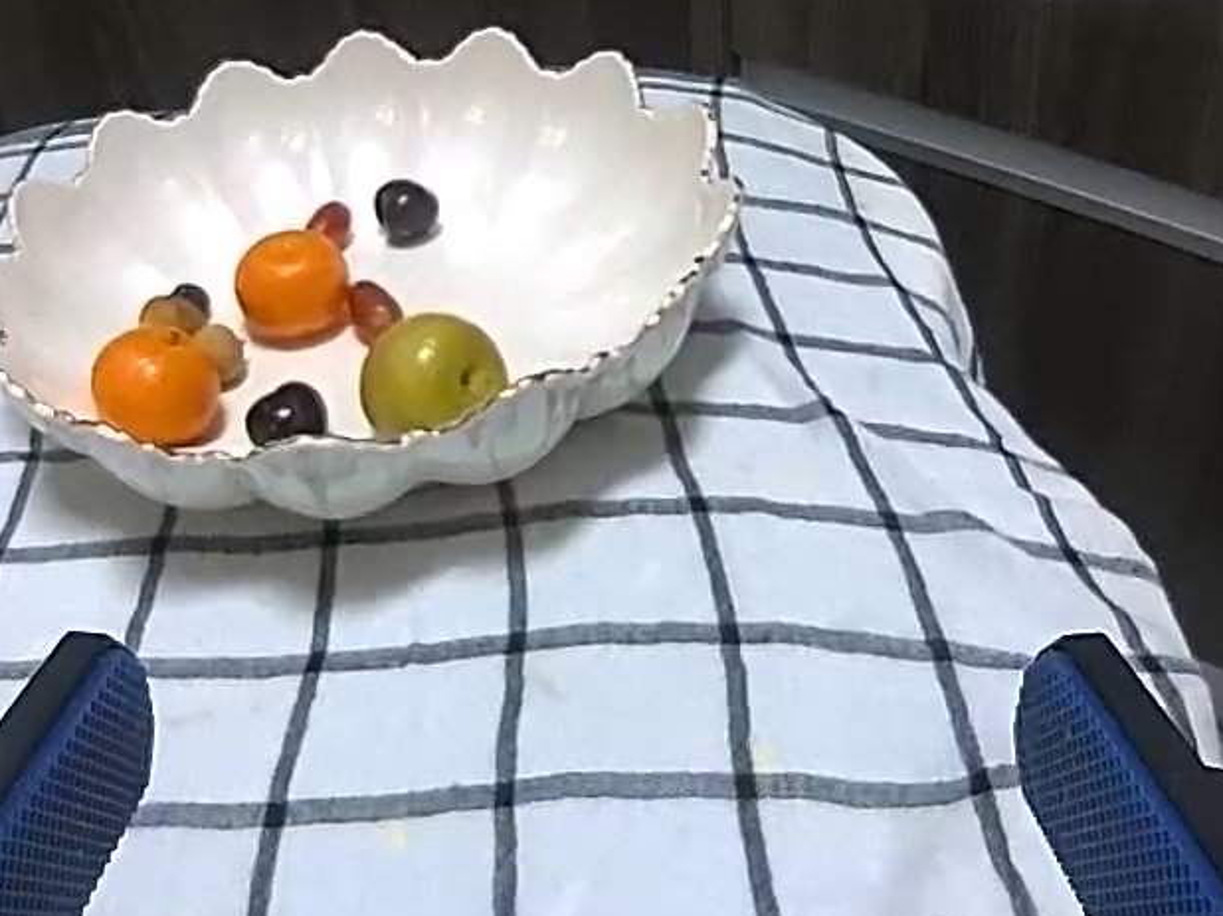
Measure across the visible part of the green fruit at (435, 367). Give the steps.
True size ≈ 4.6 cm
Edge pixels: (360, 396), (493, 345)
Size in the image = √((493 - 360)² + (396 - 345)²) = 142 px
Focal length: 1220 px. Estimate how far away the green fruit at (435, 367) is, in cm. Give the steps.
Depth = focal length · true size / size in the image = 1220 · 4.6 / 142 = 39.5 cm
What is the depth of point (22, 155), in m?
0.634
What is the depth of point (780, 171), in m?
0.565
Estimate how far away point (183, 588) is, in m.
0.371
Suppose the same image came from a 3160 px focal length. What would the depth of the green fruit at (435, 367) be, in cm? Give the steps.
Depth = focal length · true size / size in the image = 3160 · 4.6 / 142 = 102.4 cm
